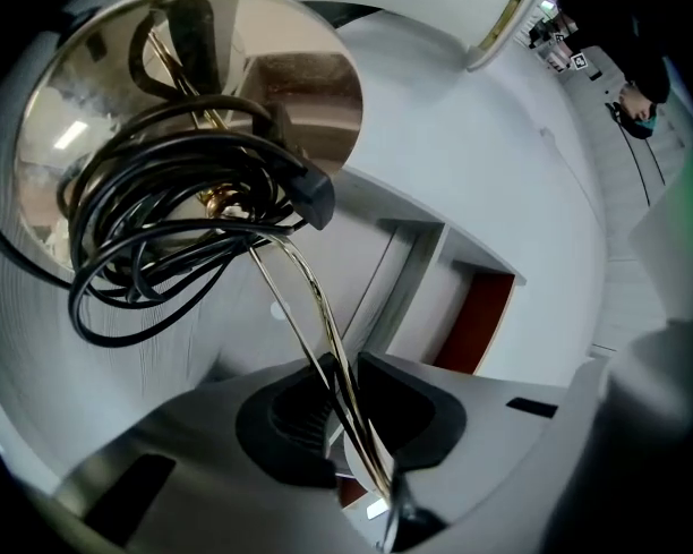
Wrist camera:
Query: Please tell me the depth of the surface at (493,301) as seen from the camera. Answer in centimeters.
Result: 32.8 centimeters
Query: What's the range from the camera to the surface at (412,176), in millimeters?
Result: 317 millimeters
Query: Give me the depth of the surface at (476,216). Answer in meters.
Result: 0.346 meters
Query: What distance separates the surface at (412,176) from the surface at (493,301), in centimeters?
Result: 33.8 centimeters
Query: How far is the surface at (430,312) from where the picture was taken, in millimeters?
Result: 422 millimeters
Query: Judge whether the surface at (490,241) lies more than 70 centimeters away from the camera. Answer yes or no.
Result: No
